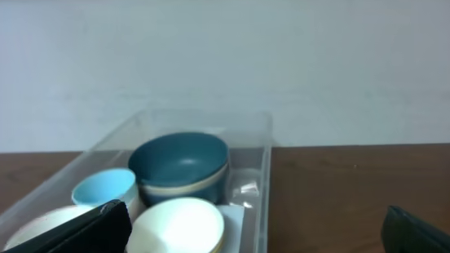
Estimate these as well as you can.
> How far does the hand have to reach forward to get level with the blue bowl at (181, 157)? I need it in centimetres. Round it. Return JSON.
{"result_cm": 37}
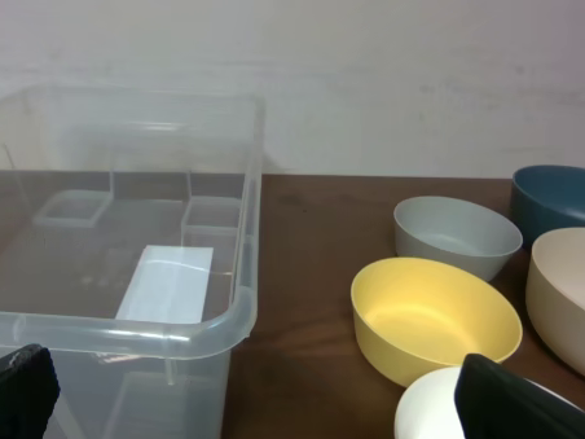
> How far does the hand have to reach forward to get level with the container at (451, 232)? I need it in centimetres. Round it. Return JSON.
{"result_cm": 36}
